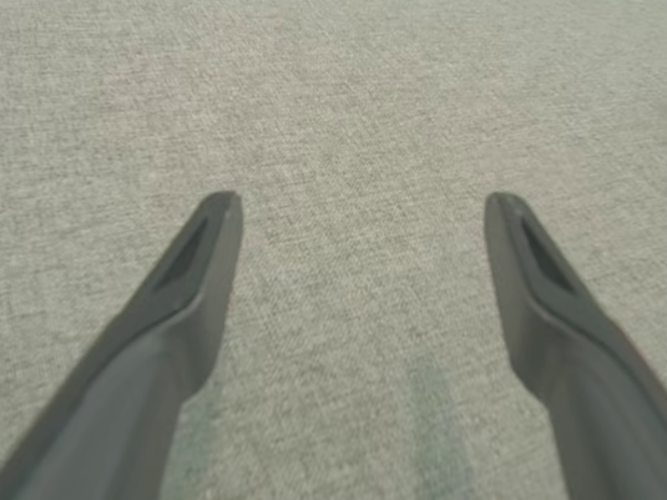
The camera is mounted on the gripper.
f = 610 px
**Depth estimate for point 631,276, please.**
16.6 cm.

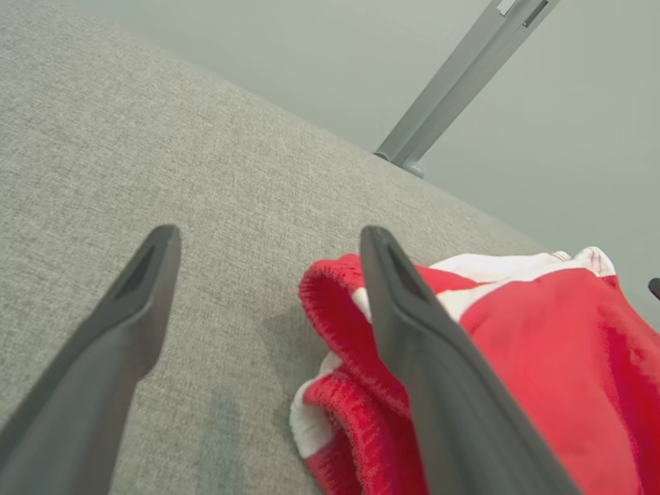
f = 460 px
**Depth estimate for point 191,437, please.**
12.4 cm.

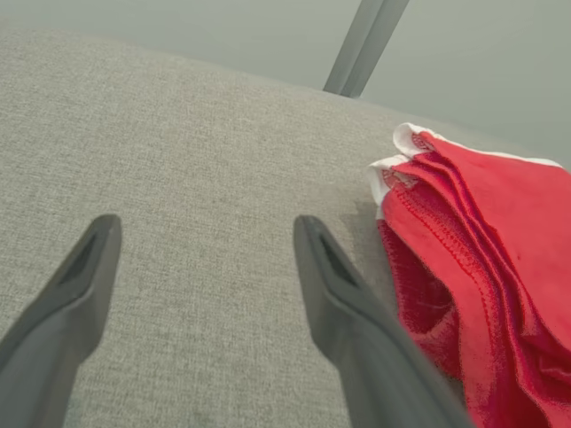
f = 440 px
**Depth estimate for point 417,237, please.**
18.8 cm.

